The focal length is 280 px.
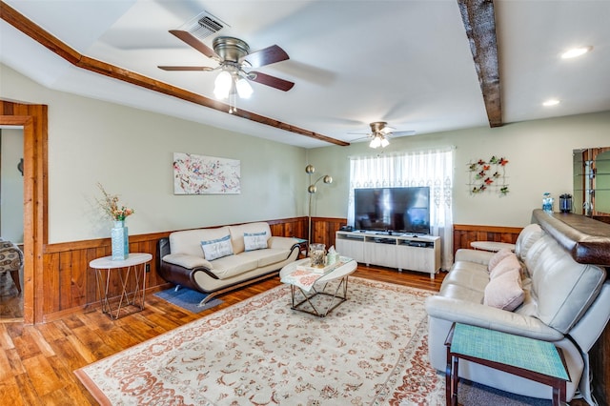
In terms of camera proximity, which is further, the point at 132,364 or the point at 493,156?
the point at 493,156

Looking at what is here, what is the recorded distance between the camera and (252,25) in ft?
6.18

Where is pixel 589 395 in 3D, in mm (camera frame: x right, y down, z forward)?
(1683, 1136, 1641)

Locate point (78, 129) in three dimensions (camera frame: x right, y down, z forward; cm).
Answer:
(-260, -85, 318)

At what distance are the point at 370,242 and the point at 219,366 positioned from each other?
12.0 ft

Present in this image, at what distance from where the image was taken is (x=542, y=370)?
4.52ft

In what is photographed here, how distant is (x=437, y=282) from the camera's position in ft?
14.3

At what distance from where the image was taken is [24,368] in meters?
2.18

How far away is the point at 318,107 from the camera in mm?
3623

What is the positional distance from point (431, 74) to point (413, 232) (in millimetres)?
3002

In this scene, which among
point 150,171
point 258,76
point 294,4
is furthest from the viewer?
point 150,171

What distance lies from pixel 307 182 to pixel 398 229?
2.48m

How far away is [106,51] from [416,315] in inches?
151

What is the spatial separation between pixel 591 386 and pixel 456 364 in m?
0.96

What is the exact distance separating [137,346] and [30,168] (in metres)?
2.18

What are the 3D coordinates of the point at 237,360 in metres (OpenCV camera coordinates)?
(-0.55, 1.29, 2.27)

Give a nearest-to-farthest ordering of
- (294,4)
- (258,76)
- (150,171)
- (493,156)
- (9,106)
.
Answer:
(294,4) → (258,76) → (9,106) → (150,171) → (493,156)

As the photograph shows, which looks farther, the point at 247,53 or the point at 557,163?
the point at 557,163

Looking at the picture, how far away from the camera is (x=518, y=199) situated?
14.4 ft

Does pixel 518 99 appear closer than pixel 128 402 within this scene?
No

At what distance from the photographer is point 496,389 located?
6.26 feet

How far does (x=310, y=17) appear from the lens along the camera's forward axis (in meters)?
1.80

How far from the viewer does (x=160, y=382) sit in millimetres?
2006
